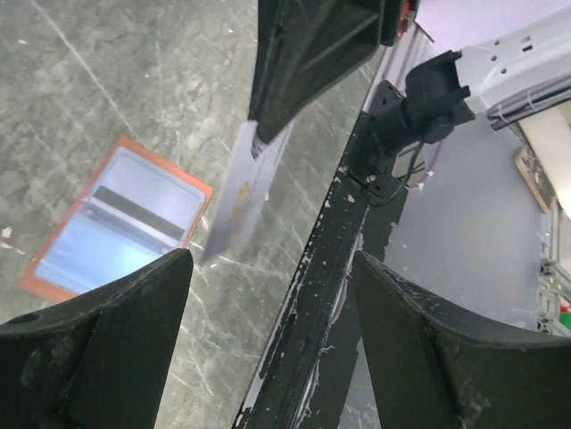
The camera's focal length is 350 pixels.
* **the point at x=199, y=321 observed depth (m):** 0.34
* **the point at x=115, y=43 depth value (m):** 0.36
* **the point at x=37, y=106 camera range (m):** 0.31
